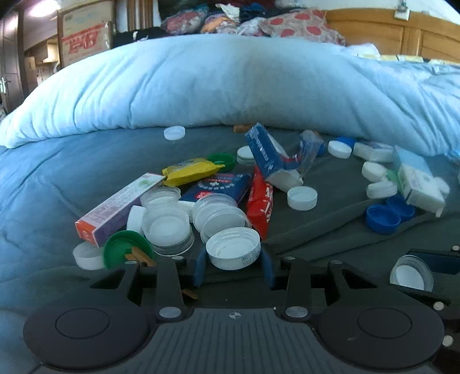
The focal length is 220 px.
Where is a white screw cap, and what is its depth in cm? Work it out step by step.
Position in the image: (233, 248)
Opposite edges: (208, 255), (260, 242)
Size in pixels = √((260 - 208)² + (255 - 242)²) = 54 px
Actual size ≈ 3.4 cm
Depth = focal length · actual size / size in pixels = 220 · 3.4 / 54 = 13.9 cm
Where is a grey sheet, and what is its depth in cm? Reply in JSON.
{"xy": [330, 230], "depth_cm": 18.4}
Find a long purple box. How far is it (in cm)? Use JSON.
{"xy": [118, 206], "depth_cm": 18.0}
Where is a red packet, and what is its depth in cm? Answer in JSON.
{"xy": [260, 201], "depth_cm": 19.6}
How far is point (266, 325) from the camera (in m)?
0.054
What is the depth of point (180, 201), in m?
0.191
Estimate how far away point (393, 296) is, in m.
0.055
